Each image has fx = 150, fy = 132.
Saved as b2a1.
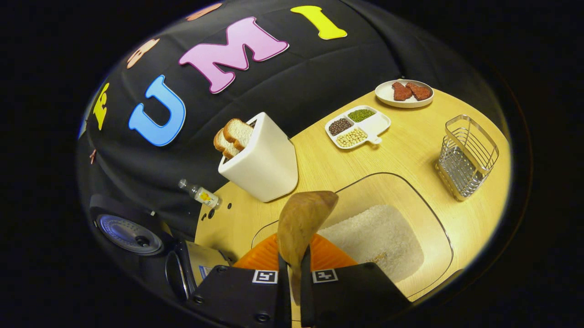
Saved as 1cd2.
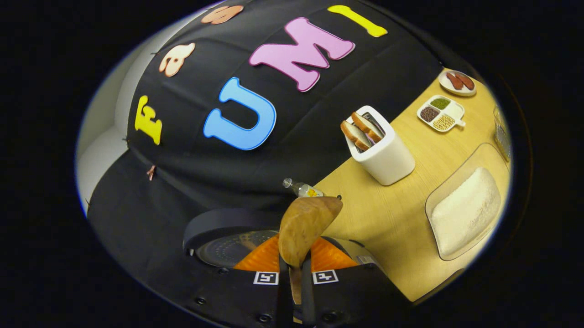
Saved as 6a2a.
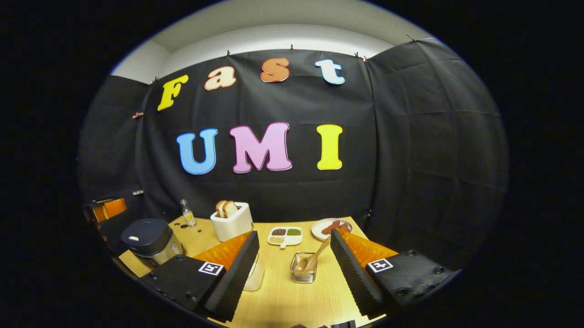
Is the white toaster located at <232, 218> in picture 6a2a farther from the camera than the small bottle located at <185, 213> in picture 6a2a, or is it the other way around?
small bottle
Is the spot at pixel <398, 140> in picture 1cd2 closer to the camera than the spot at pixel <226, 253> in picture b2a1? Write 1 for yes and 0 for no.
1
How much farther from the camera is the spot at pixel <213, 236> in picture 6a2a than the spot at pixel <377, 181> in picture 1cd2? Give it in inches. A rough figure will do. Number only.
7
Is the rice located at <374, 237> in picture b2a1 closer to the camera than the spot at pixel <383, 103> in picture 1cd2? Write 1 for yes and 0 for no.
1
